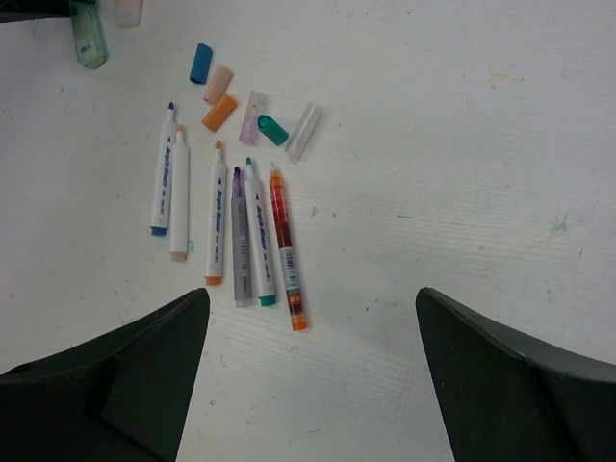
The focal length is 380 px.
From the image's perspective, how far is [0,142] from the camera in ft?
1.25

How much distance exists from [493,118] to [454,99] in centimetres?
2.8

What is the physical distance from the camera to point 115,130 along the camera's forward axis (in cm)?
33.6

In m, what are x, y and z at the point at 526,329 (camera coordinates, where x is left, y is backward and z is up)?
(-0.126, -0.225, -0.056)

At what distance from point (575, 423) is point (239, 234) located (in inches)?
9.52

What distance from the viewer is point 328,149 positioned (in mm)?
275

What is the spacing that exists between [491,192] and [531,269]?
5.2cm

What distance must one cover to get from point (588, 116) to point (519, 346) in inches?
8.12

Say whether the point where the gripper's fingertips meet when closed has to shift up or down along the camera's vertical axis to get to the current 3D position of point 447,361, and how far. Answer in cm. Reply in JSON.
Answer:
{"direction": "down", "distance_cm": 2.1}

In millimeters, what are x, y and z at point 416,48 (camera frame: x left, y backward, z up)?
(-71, -264, 132)

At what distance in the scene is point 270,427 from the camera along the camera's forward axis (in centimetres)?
26.5

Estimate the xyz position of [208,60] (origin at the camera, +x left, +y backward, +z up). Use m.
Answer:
(0.089, -0.311, 0.146)

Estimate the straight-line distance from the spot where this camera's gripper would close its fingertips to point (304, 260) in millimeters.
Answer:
122

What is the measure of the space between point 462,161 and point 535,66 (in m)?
0.07

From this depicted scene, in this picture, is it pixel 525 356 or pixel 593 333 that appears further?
pixel 593 333

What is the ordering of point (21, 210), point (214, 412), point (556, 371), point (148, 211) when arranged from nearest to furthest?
point (556, 371), point (214, 412), point (148, 211), point (21, 210)

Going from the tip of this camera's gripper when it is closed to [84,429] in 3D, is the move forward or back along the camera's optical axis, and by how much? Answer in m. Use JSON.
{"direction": "back", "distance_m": 0.080}

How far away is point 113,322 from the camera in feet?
1.03

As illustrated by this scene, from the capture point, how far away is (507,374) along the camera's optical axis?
3.16 inches

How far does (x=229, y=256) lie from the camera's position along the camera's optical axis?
11.32 inches

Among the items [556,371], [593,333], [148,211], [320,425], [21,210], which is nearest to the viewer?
[556,371]

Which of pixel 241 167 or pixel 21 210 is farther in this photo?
pixel 21 210

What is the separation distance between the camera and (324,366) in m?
0.26

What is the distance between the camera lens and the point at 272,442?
263mm

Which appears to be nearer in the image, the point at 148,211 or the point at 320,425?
the point at 320,425

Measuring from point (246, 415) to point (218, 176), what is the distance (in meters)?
0.18

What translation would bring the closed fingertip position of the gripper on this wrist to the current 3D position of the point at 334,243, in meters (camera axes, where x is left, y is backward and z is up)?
(-0.015, -0.116, 0.014)
